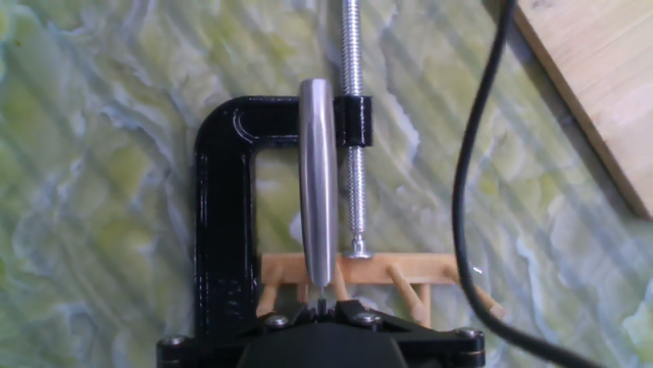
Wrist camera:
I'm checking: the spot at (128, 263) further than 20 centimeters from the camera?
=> yes
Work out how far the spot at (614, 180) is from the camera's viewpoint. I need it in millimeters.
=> 368 millimeters
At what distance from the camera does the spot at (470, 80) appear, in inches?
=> 14 inches
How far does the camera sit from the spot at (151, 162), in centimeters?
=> 36 centimeters
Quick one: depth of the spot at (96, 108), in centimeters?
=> 35 centimeters
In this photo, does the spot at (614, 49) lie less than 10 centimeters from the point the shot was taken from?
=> no
